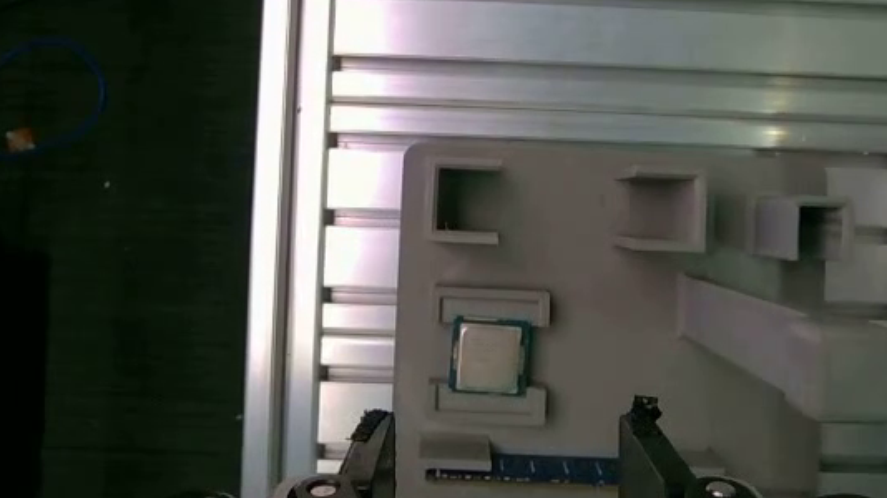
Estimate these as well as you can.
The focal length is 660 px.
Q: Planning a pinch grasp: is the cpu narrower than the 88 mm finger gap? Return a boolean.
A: true
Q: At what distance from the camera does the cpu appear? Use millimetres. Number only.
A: 318
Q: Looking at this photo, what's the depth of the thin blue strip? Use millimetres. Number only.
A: 312
